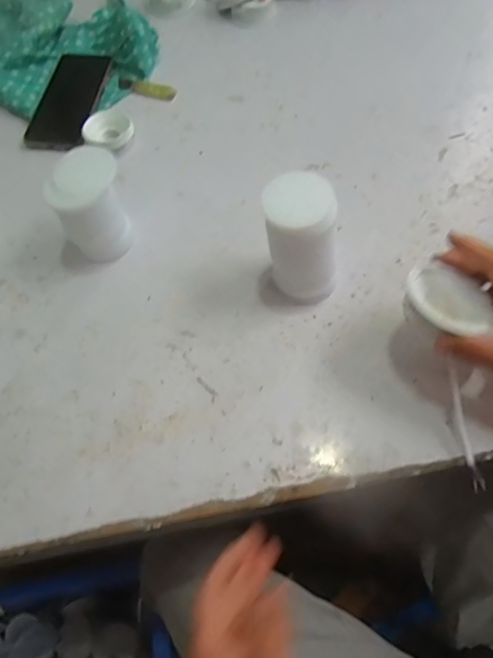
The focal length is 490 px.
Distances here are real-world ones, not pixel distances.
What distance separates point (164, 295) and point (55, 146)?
26.4cm

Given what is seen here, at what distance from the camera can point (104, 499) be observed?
0.41 metres

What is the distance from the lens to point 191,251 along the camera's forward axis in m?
0.51

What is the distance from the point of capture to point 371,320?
1.509 ft

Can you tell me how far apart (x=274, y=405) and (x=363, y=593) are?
755 mm

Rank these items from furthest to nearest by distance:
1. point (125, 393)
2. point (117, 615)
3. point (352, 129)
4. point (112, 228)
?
1. point (117, 615)
2. point (352, 129)
3. point (112, 228)
4. point (125, 393)

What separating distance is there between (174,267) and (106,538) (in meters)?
0.26

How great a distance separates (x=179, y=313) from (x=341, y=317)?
15.5 cm

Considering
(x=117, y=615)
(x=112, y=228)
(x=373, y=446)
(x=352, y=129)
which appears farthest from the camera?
(x=117, y=615)

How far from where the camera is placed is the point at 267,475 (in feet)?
1.32

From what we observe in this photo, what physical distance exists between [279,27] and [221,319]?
46.8 centimetres

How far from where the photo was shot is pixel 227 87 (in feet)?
2.08

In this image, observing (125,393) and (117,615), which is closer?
(125,393)

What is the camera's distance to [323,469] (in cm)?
40.1

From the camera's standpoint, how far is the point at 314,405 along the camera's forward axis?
0.43 metres

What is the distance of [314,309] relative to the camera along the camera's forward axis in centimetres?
46.8

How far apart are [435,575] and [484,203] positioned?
39.3 cm

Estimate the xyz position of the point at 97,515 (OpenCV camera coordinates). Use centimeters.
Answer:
(-12.0, 15.1, 39.9)

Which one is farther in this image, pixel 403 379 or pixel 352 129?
pixel 352 129

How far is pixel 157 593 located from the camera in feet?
1.78

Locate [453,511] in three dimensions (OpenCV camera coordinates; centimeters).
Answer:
(22.3, 19.7, 53.2)

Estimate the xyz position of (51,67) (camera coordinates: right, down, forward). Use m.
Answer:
(-0.261, -0.351, 0.662)

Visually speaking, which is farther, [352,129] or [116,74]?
[116,74]
